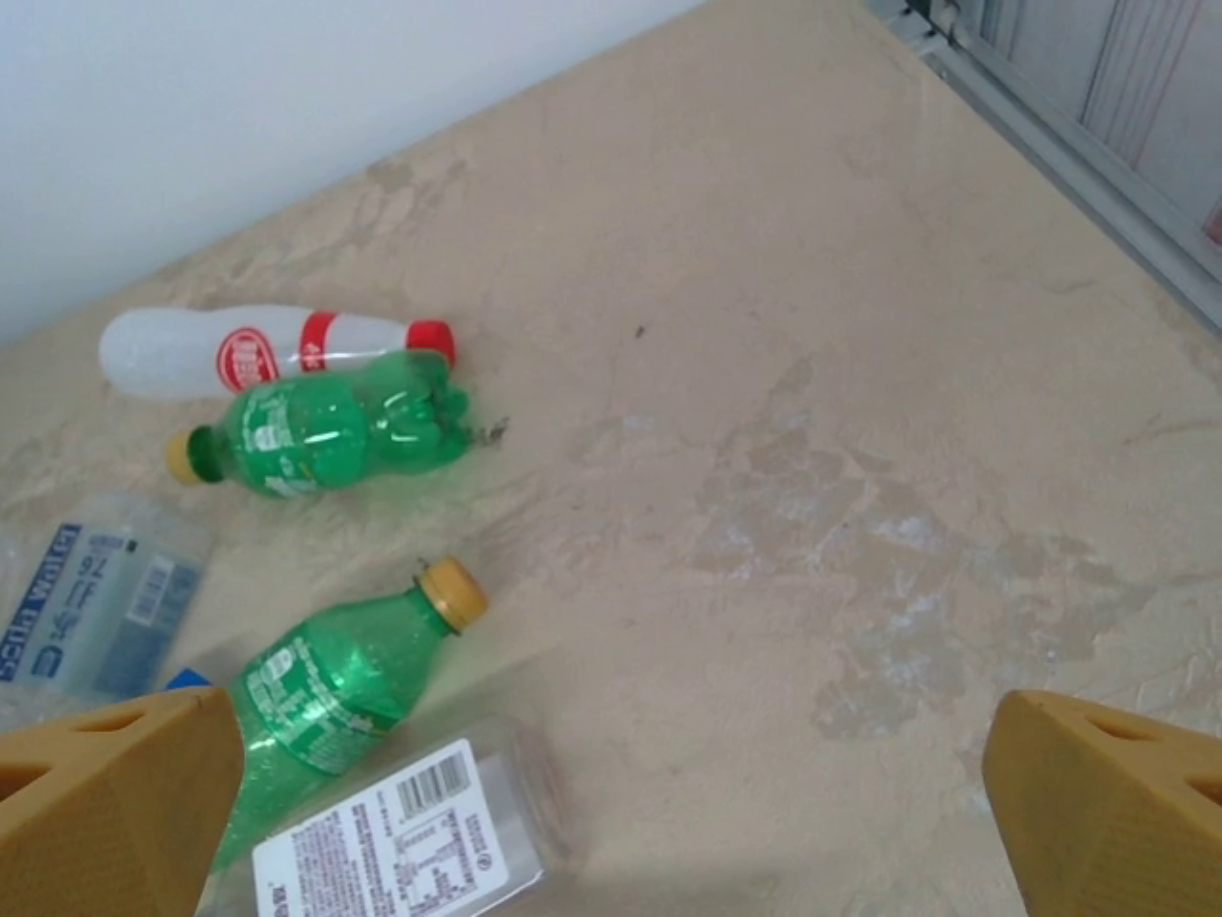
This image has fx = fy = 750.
Would the white bottle at column 159, row 352 be right of centre in a horizontally flipped copy of this image?
Options: yes | no
yes
If you read the image row by row starting at the bottom edge, which of the yellow cap at column 447, row 583 or the white bottle at column 159, row 352 comes up first?
Options: the white bottle | the yellow cap
the yellow cap
Should the camera swing left or right to carry the white bottle at column 159, row 352 away from the centre of the view?
Options: right | left
right
